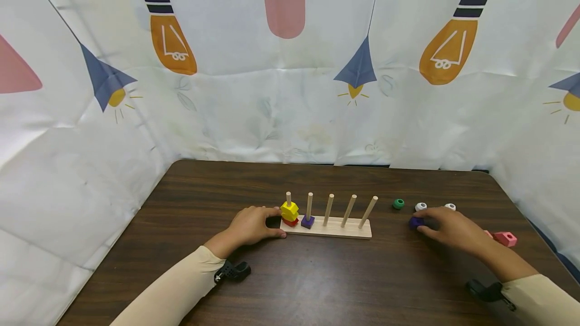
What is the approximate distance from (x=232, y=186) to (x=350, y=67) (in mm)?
455

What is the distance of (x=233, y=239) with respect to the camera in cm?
41.2

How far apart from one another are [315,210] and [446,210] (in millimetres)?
292

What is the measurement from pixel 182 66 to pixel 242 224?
40.3 cm

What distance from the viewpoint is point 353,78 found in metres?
0.446

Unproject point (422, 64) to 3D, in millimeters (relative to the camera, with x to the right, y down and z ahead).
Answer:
(256, -227, 435)

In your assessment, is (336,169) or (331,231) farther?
(336,169)

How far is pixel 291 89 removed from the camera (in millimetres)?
510

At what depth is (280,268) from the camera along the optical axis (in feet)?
1.477

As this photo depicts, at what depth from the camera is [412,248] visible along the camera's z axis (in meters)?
0.486

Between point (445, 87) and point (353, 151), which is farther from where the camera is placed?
point (353, 151)

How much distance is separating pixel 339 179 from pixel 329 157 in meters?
0.088

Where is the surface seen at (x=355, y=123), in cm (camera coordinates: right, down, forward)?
(15.7, -12.1, 58.0)

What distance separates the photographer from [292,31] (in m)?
0.413

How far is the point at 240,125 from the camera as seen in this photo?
1.903 ft

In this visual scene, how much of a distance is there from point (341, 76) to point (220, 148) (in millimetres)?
413

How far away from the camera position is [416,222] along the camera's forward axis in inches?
19.70

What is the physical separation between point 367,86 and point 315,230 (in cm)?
40.2

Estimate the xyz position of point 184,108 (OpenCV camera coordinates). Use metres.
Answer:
(-0.299, -0.157, 0.548)

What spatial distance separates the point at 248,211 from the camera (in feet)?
1.530

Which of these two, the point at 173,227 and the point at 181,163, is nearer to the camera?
the point at 173,227

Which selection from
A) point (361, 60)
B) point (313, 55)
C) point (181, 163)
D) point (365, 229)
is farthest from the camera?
point (181, 163)

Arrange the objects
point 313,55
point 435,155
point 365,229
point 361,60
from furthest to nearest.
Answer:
1. point 435,155
2. point 365,229
3. point 313,55
4. point 361,60
